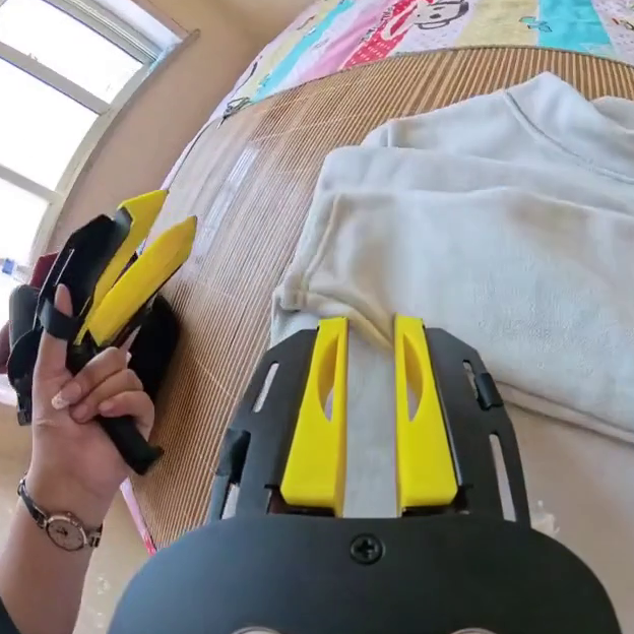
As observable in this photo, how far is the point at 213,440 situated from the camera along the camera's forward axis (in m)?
0.269

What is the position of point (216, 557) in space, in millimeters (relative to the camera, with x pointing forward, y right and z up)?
(43, -22, -46)

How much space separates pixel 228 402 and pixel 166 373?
168 mm

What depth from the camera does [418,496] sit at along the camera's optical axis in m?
0.055

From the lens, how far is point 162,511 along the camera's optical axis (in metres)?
0.304

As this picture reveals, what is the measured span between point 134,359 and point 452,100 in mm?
501

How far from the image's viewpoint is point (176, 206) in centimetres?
60.2

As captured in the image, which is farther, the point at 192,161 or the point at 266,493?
the point at 192,161

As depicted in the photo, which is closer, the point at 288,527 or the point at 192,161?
the point at 288,527

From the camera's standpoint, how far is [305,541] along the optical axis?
1.75 inches

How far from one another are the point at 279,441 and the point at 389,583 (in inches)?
1.76

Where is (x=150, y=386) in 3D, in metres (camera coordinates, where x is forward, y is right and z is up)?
(0.377, -0.244, -0.096)

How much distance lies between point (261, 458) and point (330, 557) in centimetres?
3.3

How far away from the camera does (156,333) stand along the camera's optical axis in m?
0.379

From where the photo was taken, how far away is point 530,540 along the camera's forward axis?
0.114 ft

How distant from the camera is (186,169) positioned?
2.254 feet

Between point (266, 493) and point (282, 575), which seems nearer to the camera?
point (282, 575)

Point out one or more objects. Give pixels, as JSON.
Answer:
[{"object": "white long sleeve shirt", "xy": [609, 169]}, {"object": "colourful cartoon quilt", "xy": [487, 5]}, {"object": "window", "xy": [10, 136]}]
